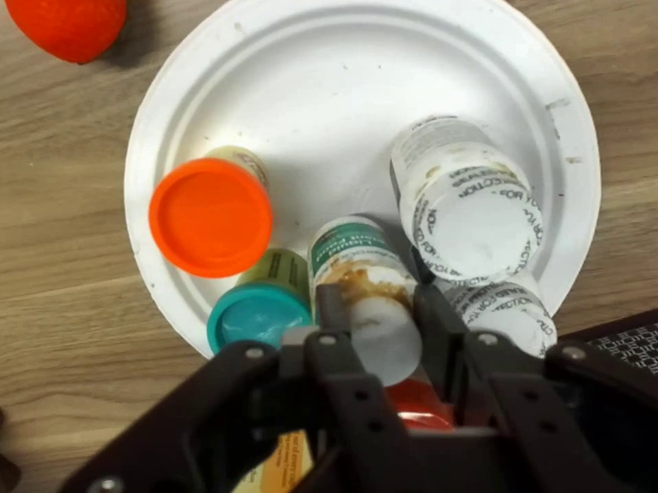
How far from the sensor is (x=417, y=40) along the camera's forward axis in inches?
8.47

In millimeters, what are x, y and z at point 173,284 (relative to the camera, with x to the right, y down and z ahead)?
(-82, 20, 258)

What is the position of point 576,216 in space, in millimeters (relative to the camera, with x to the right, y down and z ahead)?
(111, -13, 238)

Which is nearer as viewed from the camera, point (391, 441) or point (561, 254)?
point (391, 441)

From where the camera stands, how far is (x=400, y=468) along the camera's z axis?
0.252 ft

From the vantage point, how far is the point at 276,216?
0.845 feet

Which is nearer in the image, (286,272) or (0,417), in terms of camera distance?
(286,272)

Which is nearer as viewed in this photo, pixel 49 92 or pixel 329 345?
pixel 329 345

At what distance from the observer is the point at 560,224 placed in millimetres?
241

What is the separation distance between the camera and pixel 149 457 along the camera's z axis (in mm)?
84

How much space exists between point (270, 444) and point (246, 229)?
0.100 m

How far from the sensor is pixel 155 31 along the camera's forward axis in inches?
8.74

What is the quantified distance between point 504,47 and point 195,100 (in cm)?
13.0

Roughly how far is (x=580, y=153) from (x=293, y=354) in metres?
0.166

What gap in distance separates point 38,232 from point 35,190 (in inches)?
0.96

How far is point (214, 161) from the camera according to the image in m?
0.191

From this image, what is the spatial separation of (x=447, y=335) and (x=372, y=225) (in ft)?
0.319

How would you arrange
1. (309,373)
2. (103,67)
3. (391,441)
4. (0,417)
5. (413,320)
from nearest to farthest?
(391,441), (309,373), (413,320), (103,67), (0,417)

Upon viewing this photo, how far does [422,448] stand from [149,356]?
0.243 m

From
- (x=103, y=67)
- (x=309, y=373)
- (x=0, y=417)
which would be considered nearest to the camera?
(x=309, y=373)

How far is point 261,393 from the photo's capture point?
4.50 inches

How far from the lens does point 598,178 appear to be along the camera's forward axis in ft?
0.753

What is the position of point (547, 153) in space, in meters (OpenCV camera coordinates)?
(0.095, -0.041, 0.230)
